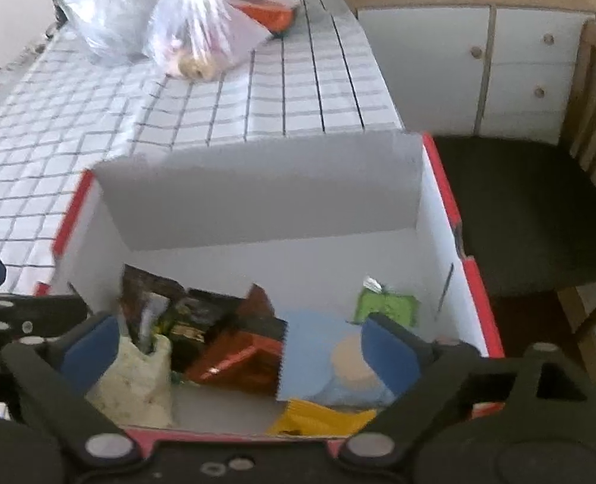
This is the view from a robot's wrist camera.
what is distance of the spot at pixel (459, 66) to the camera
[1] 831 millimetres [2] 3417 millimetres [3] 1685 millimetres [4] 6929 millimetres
1
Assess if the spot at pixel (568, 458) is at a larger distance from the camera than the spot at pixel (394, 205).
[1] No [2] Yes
1
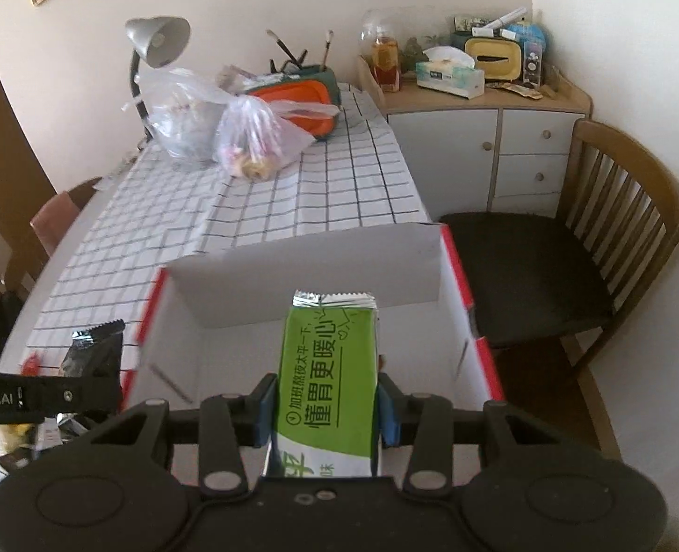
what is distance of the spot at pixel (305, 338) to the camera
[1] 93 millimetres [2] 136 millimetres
2
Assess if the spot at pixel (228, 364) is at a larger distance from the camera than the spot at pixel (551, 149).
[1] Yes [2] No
2
